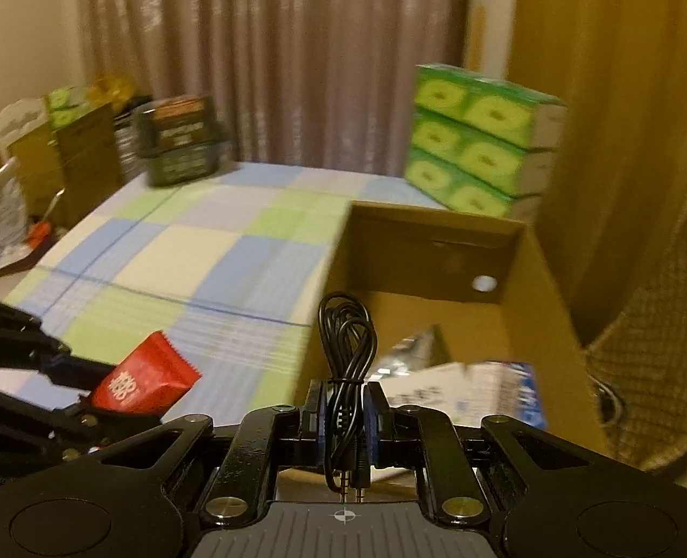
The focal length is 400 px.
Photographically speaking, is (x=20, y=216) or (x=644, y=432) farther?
(x=20, y=216)

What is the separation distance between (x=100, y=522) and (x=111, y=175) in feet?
5.629

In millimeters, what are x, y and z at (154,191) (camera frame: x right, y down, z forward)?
(-395, -187, 771)

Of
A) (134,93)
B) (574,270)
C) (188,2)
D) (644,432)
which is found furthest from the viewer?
(134,93)

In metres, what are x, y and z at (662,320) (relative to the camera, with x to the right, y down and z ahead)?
(0.668, 0.080, 0.649)

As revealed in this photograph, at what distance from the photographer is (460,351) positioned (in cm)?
45.3

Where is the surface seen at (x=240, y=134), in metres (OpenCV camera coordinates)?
(-0.447, -0.633, 1.647)

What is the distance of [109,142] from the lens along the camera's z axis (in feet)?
4.443

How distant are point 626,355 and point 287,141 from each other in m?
1.501

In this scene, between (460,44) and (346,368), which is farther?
(460,44)

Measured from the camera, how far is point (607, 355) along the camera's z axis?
836 millimetres

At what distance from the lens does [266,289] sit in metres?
0.534

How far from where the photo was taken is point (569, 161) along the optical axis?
28.07 inches

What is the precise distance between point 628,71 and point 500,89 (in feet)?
1.133

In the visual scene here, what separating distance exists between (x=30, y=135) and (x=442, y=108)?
1.345 meters

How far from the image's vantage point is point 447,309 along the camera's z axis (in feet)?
1.673

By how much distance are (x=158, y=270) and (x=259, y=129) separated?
49.31 inches

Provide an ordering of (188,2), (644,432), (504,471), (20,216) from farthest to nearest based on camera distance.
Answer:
(188,2)
(20,216)
(644,432)
(504,471)

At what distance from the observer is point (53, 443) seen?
11.0 centimetres

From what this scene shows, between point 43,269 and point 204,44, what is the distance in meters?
1.309

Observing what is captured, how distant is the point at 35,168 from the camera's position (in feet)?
3.474

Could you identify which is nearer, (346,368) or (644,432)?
(346,368)

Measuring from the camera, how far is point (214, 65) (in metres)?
1.460
